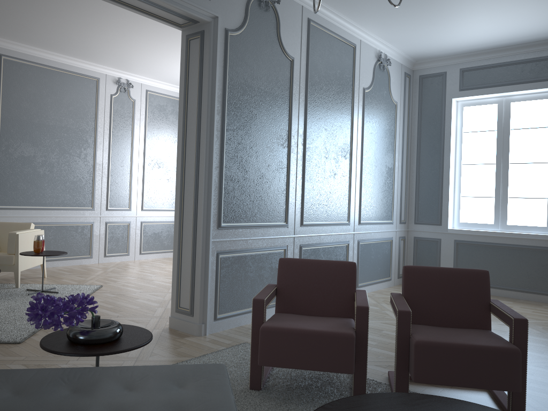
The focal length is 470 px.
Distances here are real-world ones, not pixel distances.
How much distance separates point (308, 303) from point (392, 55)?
3.76 meters

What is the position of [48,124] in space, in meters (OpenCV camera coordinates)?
(-2.88, -0.92, 6.07)

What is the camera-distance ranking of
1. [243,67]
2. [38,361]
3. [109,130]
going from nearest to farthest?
[38,361]
[243,67]
[109,130]

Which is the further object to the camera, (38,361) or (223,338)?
(223,338)

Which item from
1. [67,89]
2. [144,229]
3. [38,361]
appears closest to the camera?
[38,361]

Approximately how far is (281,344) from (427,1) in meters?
3.33

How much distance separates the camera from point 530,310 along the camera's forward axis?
456 cm

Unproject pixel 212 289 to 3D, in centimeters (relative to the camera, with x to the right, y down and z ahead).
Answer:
(-44, 65, 336)

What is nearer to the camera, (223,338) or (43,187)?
(223,338)

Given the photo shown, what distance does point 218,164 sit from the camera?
11.1 feet

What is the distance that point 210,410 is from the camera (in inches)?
51.5

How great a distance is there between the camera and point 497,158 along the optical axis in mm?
5439

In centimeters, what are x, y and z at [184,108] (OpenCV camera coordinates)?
(-65, -64, 344)

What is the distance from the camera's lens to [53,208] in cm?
612

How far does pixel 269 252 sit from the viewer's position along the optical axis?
152 inches

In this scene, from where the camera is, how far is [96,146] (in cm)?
658

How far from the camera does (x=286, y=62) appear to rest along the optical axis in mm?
3951

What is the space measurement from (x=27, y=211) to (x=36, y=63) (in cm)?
185

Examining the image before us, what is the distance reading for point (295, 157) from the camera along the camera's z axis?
4087 millimetres

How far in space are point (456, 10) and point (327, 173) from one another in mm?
1871

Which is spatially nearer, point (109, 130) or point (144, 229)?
point (109, 130)

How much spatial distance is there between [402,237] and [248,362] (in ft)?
11.5

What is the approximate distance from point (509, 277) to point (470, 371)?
3572mm
